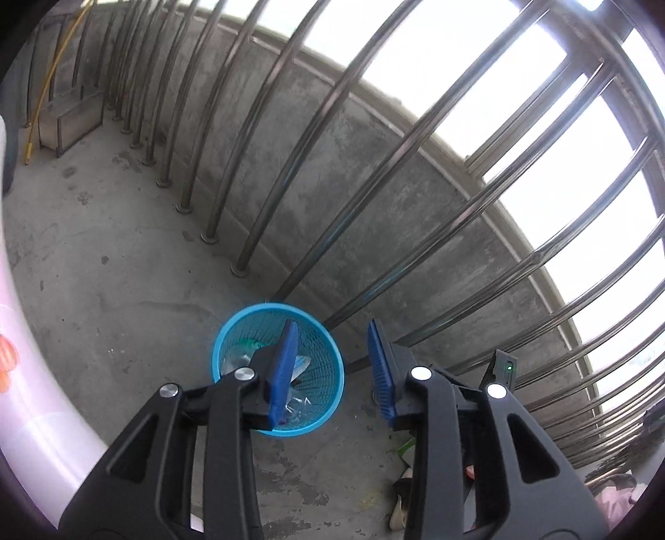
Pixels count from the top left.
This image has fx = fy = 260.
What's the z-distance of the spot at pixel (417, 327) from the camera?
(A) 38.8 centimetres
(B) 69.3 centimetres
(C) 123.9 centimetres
(B)
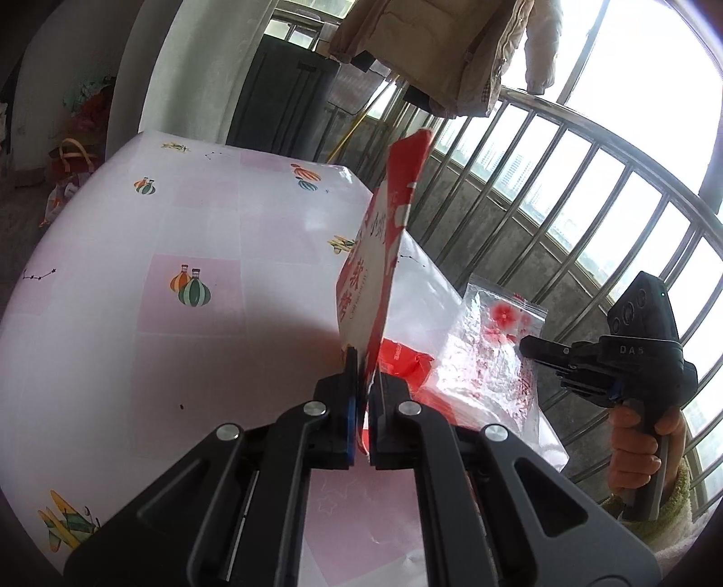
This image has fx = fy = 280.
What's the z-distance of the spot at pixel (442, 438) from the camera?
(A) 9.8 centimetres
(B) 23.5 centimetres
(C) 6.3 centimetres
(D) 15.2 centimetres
(C)
